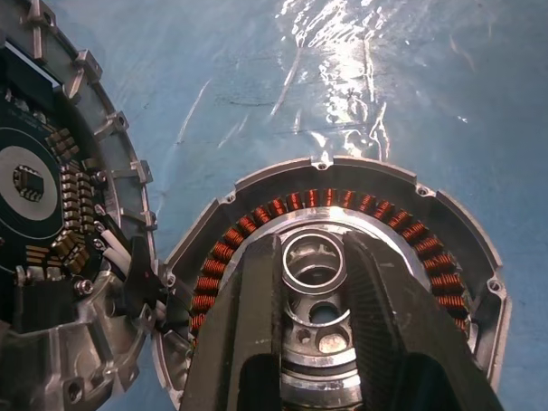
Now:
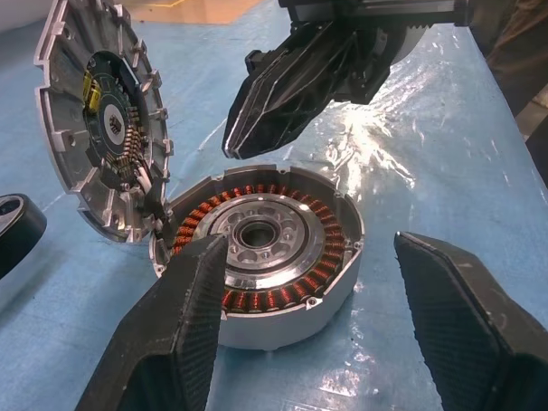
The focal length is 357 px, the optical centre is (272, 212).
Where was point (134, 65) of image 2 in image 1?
[37, 54]
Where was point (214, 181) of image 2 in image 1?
[224, 205]
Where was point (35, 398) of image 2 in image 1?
out of view
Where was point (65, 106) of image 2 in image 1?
out of view
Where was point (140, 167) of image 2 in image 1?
[104, 231]
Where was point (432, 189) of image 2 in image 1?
[517, 135]
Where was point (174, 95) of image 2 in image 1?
[129, 70]
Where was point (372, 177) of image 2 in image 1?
[424, 135]
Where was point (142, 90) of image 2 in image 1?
[69, 95]
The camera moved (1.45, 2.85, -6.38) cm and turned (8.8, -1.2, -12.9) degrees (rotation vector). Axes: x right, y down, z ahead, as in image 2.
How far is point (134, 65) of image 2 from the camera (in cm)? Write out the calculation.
Same point in image 1: (37, 54)
Lens distortion: small
With the camera's turn undone = (37, 54) rotated by (-8.8, 1.2, 12.9) degrees = (94, 74)
Disparity in x = 94 − 134 = -40 px
Pixels from centre = 94 − 272 = -178 px
Depth = (focal length × move right − pixels from centre × move ahead) ÷ disparity = (357 × 1.45 − (-178) × (-6.38)) ÷ (-40) = (517.65 − 1135.64) ÷ (-40) = -617.99 ÷ (-40) = 15.4 cm
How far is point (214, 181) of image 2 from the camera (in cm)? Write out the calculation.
Same point in image 1: (224, 205)
Lens distortion: small
With the camera's turn undone = (224, 205) rotated by (-8.8, 1.2, 12.9) degrees = (228, 250)
Disparity in y = 250 − 181 = 69 px
Pixels from centre = 250 − 212 = 38 px
Depth = (focal length × move down − pixels from centre × move ahead) ÷ disparity = (357 × 2.85 − 38 × (-6.38)) ÷ 69 = (1017.45 − (-242.44)) ÷ 69 = 1259.89 ÷ 69 = 18.3 cm
